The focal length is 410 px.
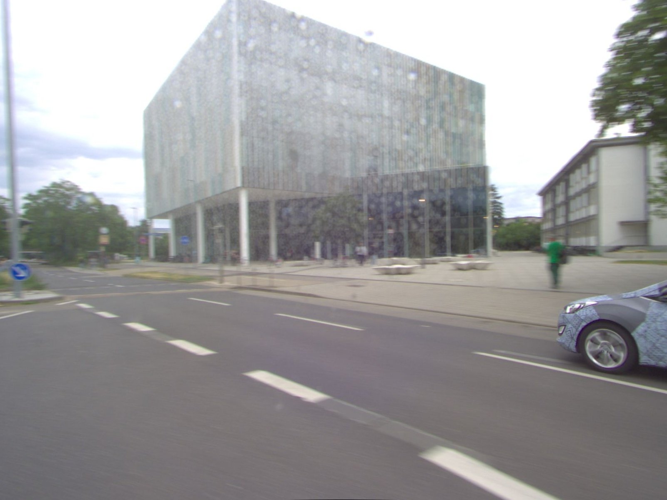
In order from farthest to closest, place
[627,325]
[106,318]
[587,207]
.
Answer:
[587,207] > [106,318] > [627,325]

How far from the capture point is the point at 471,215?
46.7 m

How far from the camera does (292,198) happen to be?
53892mm

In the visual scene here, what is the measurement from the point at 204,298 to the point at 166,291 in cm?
454

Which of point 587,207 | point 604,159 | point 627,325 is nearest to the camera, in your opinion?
point 627,325

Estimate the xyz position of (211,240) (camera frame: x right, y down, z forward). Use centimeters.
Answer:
(-1905, -142, 6426)

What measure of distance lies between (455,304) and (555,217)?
6507 centimetres

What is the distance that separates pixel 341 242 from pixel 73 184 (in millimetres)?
70420

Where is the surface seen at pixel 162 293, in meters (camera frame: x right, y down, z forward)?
(-7.38, 1.82, 17.78)

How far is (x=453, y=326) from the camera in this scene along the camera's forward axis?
29.2 ft

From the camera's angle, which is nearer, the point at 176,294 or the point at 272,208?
the point at 176,294

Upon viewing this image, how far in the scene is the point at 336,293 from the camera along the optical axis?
1565 centimetres

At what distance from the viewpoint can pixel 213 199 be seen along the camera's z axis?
52.9 metres

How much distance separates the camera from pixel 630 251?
3839 cm

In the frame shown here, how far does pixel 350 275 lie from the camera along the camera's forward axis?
79.1 feet

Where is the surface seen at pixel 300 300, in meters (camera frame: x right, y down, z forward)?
(-1.14, 1.70, 14.21)

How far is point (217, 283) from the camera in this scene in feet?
76.0

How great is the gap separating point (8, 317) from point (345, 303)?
934 cm

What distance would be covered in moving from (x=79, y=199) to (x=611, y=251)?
287 feet

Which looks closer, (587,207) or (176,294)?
(176,294)

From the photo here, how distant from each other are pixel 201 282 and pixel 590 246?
41.1m

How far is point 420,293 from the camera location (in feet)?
47.8

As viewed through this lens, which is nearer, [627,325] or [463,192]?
[627,325]
